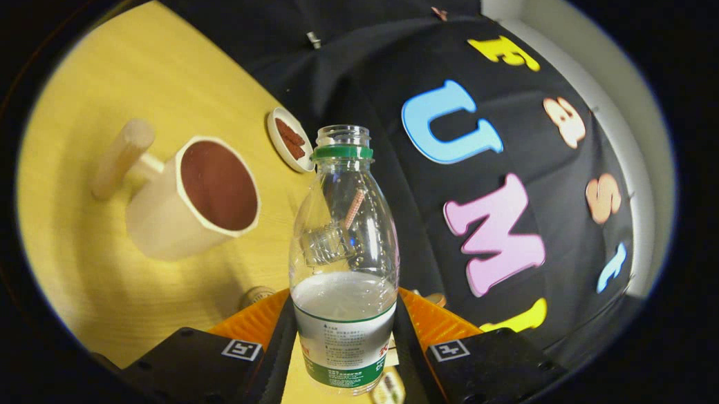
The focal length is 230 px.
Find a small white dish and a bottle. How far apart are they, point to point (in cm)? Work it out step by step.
Small white dish: pixel (291, 161), depth ≈ 51.5 cm
Bottle: pixel (343, 244), depth ≈ 9.8 cm
Offset across the image ≈ 18.2 cm
Depth offset = 51.5 − 9.8 = 41.7 cm
Distance = √(offset across the image² + depth offset²) = √(18.2² + 41.7²) = 45.5 cm
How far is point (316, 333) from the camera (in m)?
0.096
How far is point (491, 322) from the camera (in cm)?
50.8
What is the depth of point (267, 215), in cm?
36.1
